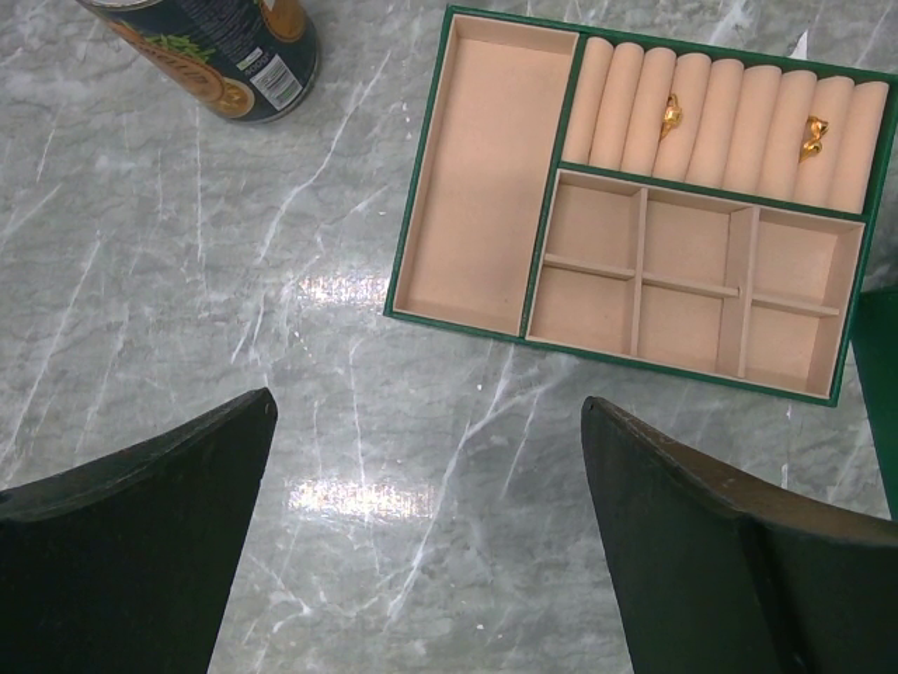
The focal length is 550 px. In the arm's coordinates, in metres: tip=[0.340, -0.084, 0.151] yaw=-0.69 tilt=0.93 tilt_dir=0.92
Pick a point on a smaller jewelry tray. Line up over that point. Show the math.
Smaller jewelry tray: pixel (632, 200)
Going straight down, the gripper lands at: (451, 386)
Error right in the picture ≈ 0.091 m
Error up in the picture ≈ 0.096 m
Picture right, in the arm's axes = (cos(yaw), sin(yaw)) = (cos(-0.69), sin(-0.69)) = (0.771, -0.637)
Picture up, in the arm's axes = (-sin(yaw), cos(yaw)) = (0.637, 0.771)
Move = error right * picture right + error up * picture up = 0.091 * (0.771, -0.637) + 0.096 * (0.637, 0.771) = (0.131, 0.016) m
Target = tip + move = (0.340, -0.084) + (0.131, 0.016) = (0.471, -0.068) m
Distance to move = sqrt(0.131^2 + 0.016^2) = 0.132 m
Lined up before the move (within 0.02 m)? 0.132 >= 0.02, so no
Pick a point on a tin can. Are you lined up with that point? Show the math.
Tin can: pixel (244, 55)
Going straight down, the gripper lands at: (451, 386)
Error right in the picture ≈ -0.087 m
Error up in the picture ≈ 0.145 m
Picture right, in the arm's axes = (cos(yaw), sin(yaw)) = (cos(-0.69), sin(-0.69)) = (0.771, -0.637)
Picture up, in the arm's axes = (-sin(yaw), cos(yaw)) = (0.637, 0.771)
Move = error right * picture right + error up * picture up = -0.087 * (0.771, -0.637) + 0.145 * (0.637, 0.771) = (0.025, 0.167) m
Target = tip + move = (0.340, -0.084) + (0.025, 0.167) = (0.365, 0.083) m
Distance to move = sqrt(0.025^2 + 0.167^2) = 0.169 m
Lined up (within 0.02 m)? 0.169 >= 0.02, so no
